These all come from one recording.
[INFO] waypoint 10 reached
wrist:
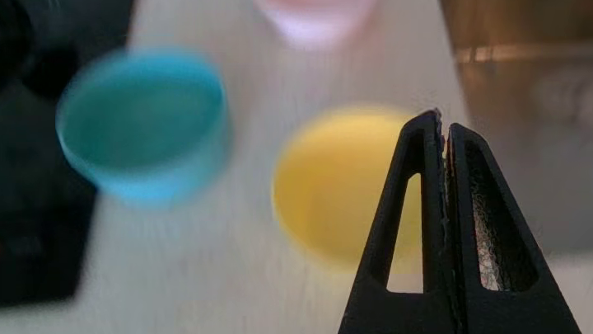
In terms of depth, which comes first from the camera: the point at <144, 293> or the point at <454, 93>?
The point at <144, 293>
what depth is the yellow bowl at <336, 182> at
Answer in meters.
0.400 m
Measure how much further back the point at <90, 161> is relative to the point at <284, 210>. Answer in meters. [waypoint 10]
0.056 m
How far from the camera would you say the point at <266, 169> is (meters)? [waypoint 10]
0.415 m
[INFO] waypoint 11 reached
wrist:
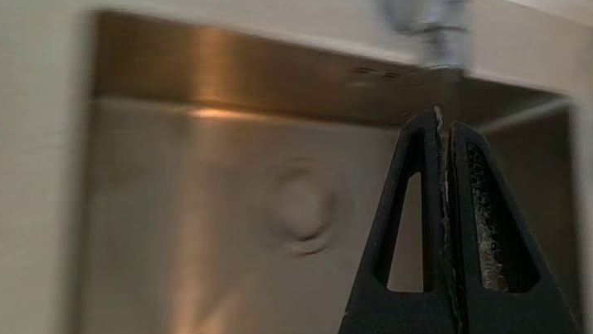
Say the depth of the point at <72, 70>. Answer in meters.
0.374 m
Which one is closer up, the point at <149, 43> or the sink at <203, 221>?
The point at <149, 43>
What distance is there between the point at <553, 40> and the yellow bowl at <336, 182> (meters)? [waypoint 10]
0.483 m
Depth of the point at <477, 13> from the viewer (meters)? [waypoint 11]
0.554 m
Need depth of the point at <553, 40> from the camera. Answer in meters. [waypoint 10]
0.698 m
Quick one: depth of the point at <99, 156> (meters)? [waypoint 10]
0.419 m
